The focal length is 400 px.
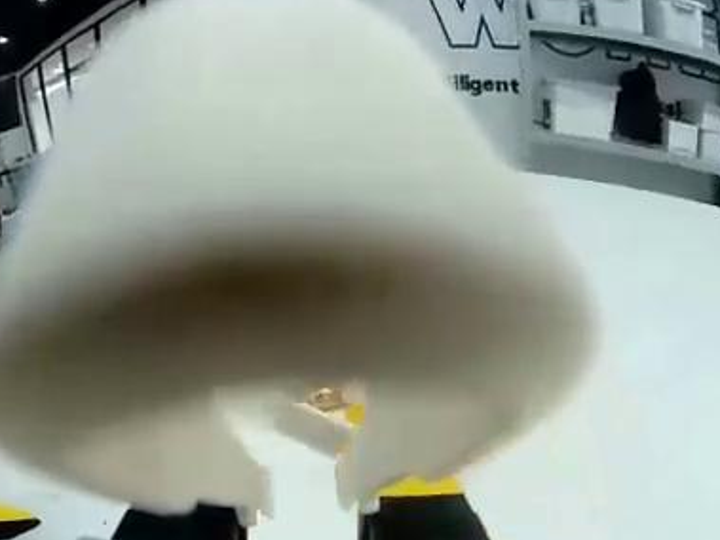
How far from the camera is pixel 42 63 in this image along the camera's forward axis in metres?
3.822

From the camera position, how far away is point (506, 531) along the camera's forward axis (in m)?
0.205

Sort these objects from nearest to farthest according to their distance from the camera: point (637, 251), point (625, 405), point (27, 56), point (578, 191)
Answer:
point (625, 405)
point (637, 251)
point (578, 191)
point (27, 56)

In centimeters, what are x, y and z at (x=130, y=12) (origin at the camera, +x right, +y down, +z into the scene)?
(-236.2, -285.2, 315.4)

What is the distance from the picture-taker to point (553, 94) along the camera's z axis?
1.779 m

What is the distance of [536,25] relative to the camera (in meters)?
1.486

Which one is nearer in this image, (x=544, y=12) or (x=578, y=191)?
(x=578, y=191)

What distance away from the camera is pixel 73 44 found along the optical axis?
3.554 meters

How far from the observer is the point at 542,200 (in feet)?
2.458

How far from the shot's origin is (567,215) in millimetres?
673

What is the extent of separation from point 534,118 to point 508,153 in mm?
363

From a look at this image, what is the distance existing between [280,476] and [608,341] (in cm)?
34.4

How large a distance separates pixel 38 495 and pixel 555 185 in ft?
3.373

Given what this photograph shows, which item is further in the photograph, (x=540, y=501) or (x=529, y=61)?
(x=529, y=61)

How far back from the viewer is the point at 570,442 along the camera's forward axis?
0.856 feet

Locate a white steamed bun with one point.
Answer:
(274, 242)

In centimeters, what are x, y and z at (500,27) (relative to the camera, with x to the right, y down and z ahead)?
(92.5, -146.5, 203.9)
